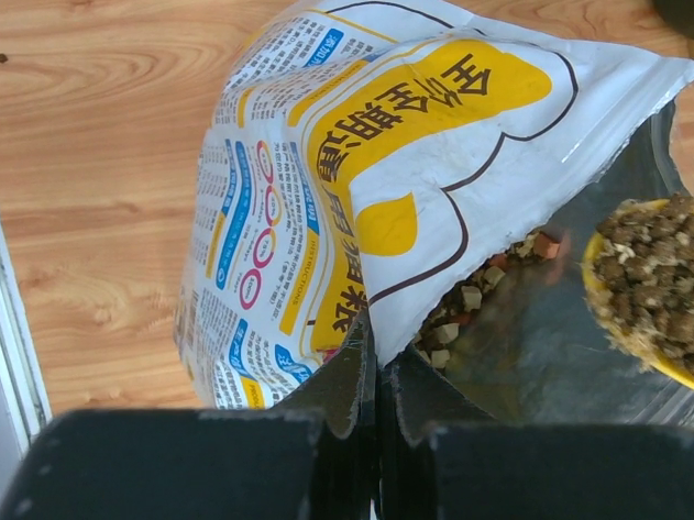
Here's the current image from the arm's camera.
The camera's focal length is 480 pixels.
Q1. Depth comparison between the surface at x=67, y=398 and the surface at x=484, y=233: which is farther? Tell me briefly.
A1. Farther: the surface at x=67, y=398

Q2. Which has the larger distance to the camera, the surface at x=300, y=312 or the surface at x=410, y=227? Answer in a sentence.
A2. The surface at x=300, y=312 is deeper.

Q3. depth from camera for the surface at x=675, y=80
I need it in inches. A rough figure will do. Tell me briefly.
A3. Somewhere near 5 inches.

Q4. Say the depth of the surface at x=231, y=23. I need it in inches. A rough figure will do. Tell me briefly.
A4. Maybe 15 inches.

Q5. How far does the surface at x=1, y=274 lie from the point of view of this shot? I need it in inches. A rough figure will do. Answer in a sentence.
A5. It's 18 inches away.

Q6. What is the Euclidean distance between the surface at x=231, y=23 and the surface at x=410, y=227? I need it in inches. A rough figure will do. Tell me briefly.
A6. About 14 inches.

